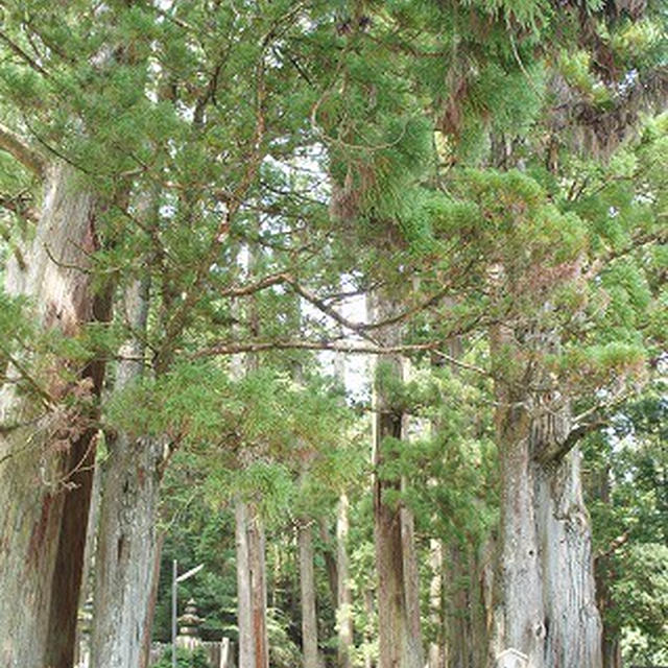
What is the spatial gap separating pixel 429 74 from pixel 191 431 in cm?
175

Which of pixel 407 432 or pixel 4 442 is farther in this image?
pixel 407 432

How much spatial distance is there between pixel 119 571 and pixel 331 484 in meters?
1.19

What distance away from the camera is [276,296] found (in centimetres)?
452

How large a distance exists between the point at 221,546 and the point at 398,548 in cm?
1273

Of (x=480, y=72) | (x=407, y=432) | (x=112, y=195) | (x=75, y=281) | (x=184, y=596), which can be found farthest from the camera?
(x=184, y=596)

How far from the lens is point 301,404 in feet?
12.0

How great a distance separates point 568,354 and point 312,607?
36.9 feet

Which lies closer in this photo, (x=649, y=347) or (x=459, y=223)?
(x=459, y=223)

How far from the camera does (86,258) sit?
4.77 metres

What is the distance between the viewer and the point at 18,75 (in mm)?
3977

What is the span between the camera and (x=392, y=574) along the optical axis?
7840 mm

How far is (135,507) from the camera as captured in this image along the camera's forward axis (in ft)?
13.4

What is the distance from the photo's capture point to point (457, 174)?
12.1ft

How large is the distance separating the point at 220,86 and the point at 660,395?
420 inches

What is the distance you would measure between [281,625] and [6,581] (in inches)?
598

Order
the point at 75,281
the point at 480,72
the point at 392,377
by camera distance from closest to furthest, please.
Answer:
the point at 480,72, the point at 75,281, the point at 392,377

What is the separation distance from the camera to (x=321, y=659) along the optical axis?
712 inches

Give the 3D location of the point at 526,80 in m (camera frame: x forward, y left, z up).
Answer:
(3.18, -0.77, 1.01)

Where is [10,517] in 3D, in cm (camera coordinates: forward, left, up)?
(416, 169, -96)

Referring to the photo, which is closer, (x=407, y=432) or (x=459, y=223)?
(x=459, y=223)

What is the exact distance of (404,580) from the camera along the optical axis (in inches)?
311

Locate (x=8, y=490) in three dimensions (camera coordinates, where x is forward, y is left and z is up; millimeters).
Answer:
(4188, 1706, -819)
